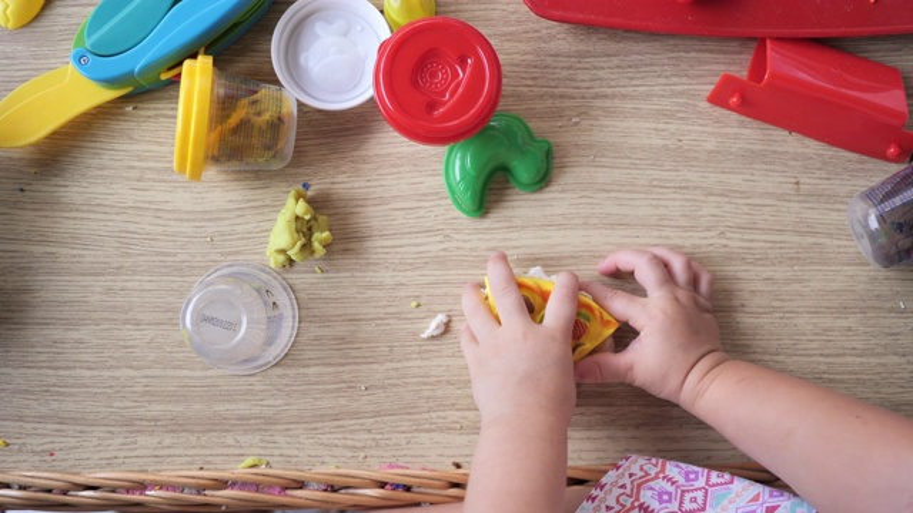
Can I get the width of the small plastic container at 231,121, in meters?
Roughly 0.060 meters.

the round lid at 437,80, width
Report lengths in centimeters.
Maybe 6.3 centimeters.

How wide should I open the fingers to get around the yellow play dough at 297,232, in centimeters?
Something like 2.9 centimeters.

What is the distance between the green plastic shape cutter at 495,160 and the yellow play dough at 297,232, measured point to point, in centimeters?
roughly 10.8 centimeters

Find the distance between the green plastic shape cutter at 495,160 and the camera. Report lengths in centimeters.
69.6 centimeters.

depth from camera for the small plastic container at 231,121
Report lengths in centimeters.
Depth: 68.6 centimeters.

